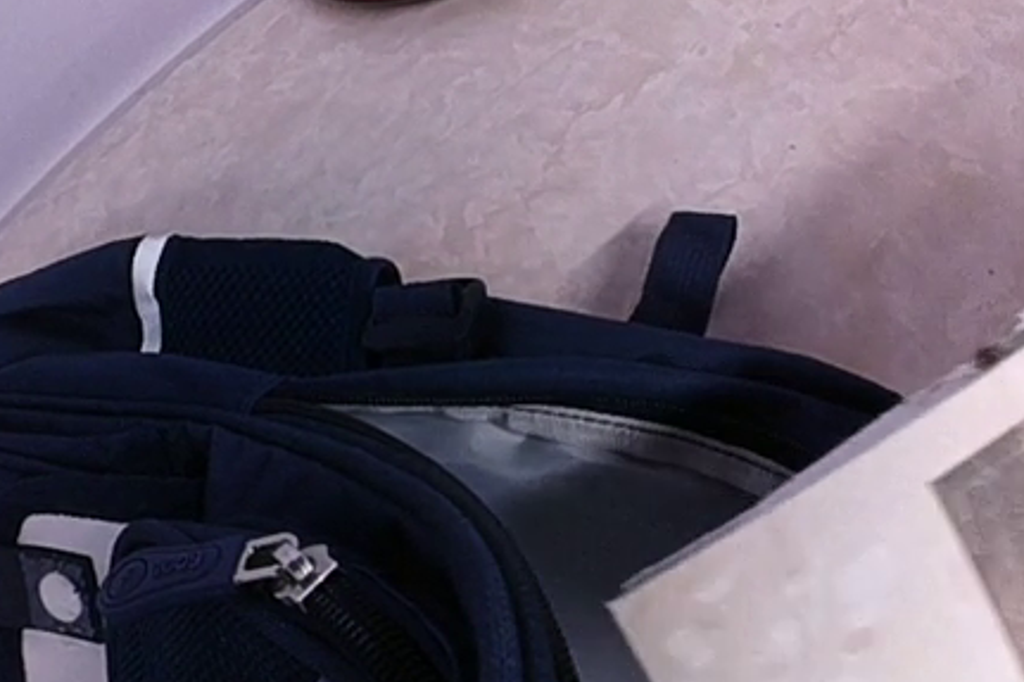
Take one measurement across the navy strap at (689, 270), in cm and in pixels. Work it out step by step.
Real size ≈ 2.5 cm
Edges: (652, 259), (718, 280)
Size in pixels = √((718 − 652)² + (280 − 259)²) = 69 px
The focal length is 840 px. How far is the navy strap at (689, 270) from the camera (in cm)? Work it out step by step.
Distance from the camera = focal length × real size / size in pixels = 840 × 2.5 / 69 = 30.4 cm
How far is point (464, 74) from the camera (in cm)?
36.7
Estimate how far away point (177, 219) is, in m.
0.37
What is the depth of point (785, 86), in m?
0.33
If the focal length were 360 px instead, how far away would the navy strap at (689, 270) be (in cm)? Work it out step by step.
Distance from the camera = focal length × real size / size in pixels = 360 × 2.5 / 69 = 13.0 cm
